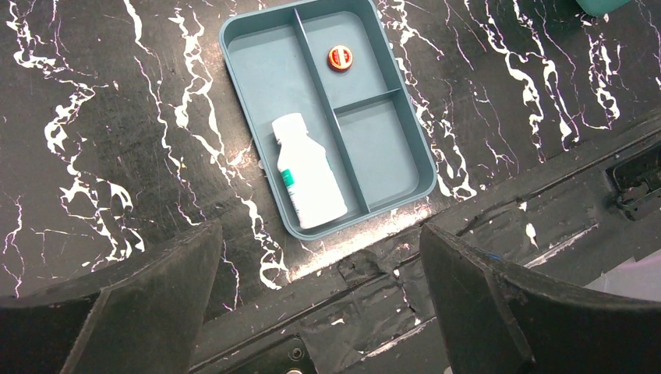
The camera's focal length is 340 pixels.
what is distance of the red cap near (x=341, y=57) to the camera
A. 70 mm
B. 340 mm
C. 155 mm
B
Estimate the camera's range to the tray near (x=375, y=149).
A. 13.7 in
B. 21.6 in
A
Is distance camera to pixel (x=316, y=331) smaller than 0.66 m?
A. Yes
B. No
A
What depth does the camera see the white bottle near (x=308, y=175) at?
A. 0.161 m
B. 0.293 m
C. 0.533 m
B
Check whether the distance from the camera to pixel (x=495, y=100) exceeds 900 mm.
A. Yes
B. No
B
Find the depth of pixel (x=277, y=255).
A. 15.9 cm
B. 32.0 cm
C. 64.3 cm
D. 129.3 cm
B
